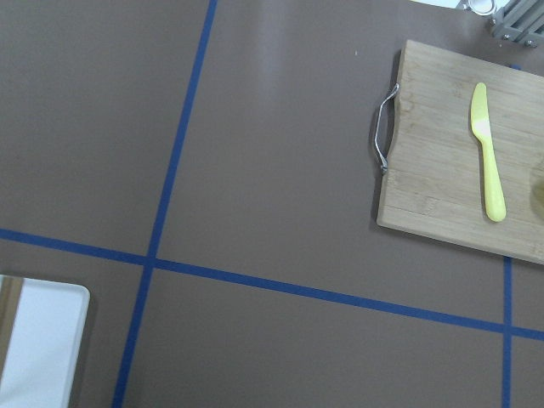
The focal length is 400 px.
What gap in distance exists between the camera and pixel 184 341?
1.319 feet

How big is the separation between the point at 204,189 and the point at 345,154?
0.556 feet

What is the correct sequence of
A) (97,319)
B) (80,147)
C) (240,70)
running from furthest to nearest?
(240,70) → (80,147) → (97,319)

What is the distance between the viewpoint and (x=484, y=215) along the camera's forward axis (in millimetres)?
451

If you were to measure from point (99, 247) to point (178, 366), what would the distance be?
14.7 cm

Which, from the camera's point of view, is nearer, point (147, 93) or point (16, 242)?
point (16, 242)

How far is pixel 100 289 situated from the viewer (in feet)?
1.328

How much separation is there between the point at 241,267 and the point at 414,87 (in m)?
0.299

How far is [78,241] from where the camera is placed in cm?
41.3

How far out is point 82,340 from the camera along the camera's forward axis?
15.44 inches

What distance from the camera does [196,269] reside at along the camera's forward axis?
419 millimetres

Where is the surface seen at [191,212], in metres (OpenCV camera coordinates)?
(-0.088, 0.007, 0.433)

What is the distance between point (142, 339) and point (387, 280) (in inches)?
10.48

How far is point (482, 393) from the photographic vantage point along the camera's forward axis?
1.382 feet

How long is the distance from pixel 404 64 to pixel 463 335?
324 mm

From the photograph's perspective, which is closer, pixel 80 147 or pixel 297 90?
pixel 80 147

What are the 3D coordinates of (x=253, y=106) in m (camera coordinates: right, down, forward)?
(-0.022, -0.118, 0.469)

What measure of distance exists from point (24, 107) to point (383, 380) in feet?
1.611

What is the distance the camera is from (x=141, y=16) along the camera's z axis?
1.575ft

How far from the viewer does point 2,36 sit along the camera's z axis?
0.455 meters

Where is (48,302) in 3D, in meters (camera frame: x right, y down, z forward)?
(-0.226, 0.096, 0.396)

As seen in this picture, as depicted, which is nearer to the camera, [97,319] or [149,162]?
[97,319]

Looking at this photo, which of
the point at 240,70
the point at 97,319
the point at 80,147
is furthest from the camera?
the point at 240,70
